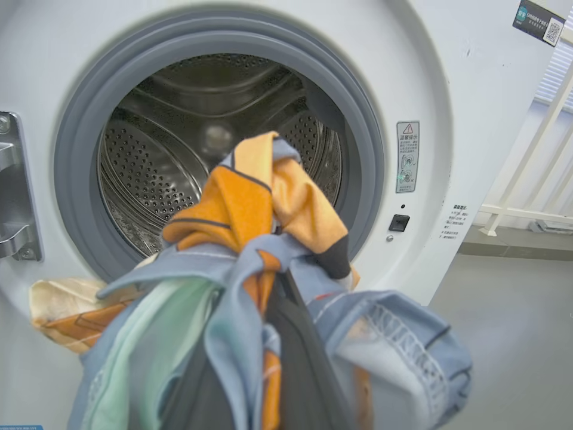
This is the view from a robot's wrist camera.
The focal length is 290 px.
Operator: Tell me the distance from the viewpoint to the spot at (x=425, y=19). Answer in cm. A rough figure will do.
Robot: The depth is 24 cm.
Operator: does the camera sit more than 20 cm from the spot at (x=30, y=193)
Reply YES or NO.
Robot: YES
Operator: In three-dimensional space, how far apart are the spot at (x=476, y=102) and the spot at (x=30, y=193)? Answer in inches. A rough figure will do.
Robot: Straight line: 17 in.
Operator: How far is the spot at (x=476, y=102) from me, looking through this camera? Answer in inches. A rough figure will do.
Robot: About 11 in from the camera.
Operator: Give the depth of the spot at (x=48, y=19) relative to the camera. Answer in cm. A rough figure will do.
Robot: It's 19 cm away.
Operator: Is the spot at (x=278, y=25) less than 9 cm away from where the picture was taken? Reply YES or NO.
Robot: NO
